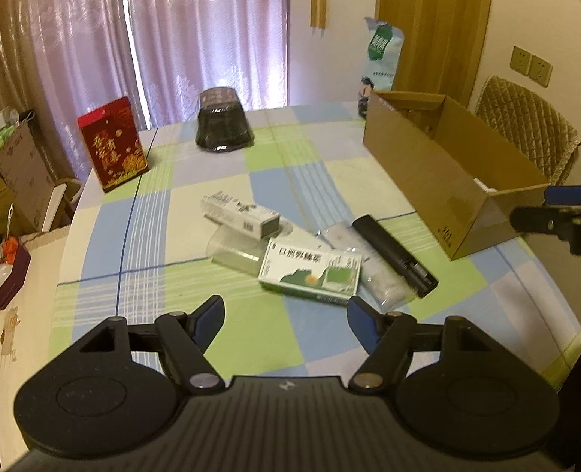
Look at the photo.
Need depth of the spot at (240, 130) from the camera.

53.9 cm

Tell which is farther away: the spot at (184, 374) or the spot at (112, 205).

The spot at (112, 205)

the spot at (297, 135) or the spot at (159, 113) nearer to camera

The spot at (297, 135)

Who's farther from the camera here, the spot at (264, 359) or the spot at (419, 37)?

The spot at (419, 37)

